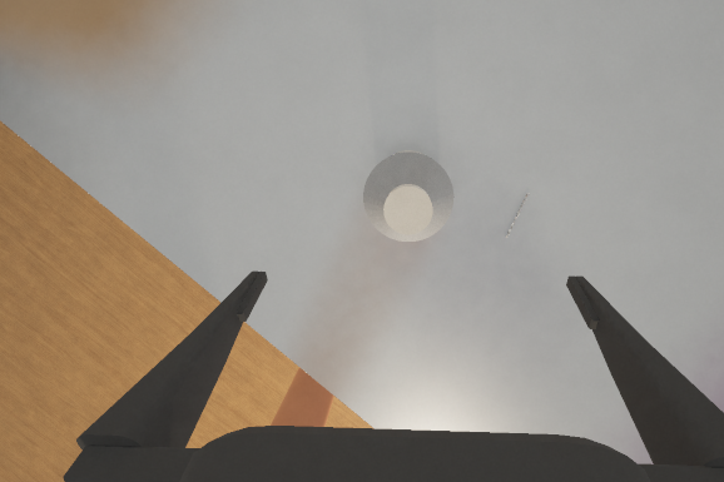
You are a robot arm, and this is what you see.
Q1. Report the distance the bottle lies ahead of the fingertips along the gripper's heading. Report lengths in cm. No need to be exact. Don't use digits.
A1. Ten centimetres

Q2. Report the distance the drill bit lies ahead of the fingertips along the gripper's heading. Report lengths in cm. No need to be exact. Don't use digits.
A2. Twenty-five centimetres

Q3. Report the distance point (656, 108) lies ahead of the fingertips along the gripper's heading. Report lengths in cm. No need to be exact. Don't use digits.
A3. Thirty centimetres

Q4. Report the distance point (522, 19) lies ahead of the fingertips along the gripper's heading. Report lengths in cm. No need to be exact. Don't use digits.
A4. Thirty-three centimetres

